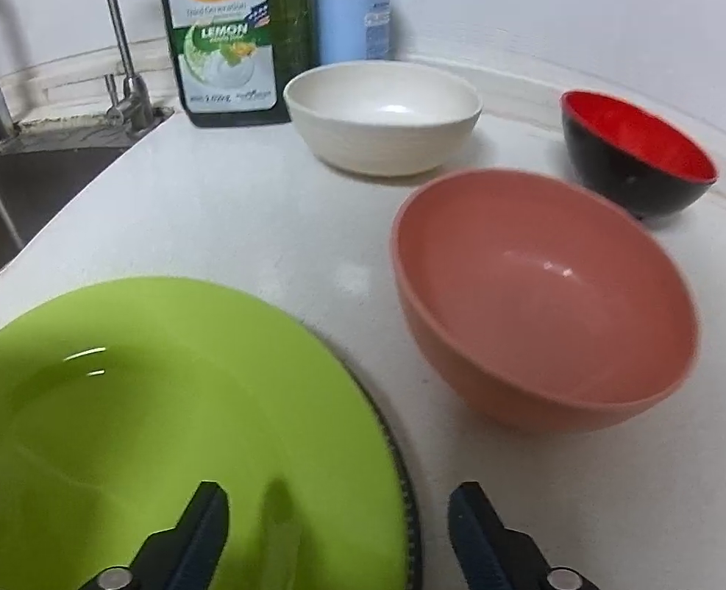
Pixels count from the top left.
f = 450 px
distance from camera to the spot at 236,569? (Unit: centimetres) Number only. 11.7
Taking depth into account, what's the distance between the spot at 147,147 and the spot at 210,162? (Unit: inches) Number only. 3.1
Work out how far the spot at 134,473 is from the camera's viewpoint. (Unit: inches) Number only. 5.5
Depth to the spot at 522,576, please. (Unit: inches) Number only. 2.7
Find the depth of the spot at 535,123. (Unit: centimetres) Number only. 37.0
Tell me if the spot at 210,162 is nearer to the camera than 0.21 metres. nope
